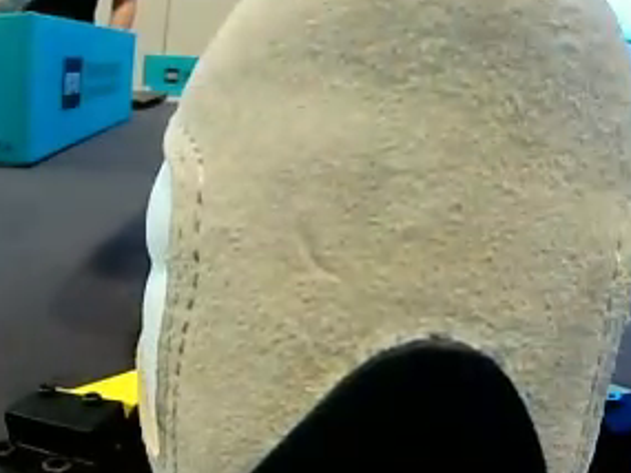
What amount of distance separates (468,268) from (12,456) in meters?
0.080

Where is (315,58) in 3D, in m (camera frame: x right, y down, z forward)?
(0.000, -0.022, 0.055)

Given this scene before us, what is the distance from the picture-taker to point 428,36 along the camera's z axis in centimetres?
5.3

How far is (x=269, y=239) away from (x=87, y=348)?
0.136m

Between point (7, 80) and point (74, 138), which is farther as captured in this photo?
point (74, 138)

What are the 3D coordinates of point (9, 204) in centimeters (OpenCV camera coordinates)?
(-21.8, -1.7, 28.2)

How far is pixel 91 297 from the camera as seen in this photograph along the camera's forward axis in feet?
0.629

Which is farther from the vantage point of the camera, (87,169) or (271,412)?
(87,169)

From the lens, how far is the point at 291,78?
56mm

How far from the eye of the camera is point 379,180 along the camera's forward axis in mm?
55

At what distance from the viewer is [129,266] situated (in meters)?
0.226

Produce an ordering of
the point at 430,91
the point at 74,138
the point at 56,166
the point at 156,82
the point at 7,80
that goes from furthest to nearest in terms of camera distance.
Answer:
the point at 156,82
the point at 74,138
the point at 56,166
the point at 7,80
the point at 430,91

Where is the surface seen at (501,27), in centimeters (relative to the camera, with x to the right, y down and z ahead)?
(2.3, -2.6, 5.1)

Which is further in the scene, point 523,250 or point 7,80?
point 7,80

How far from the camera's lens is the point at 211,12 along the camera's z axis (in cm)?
212.6

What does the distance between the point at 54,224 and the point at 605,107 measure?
0.961ft

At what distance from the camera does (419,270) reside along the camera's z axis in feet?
0.180

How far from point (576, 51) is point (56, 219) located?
0.296 meters

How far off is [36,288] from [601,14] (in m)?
0.225

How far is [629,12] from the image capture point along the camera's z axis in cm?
140.3

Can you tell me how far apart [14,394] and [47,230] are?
0.152 metres

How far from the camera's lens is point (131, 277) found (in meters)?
0.216

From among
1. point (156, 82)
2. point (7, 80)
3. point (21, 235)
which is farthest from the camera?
point (156, 82)
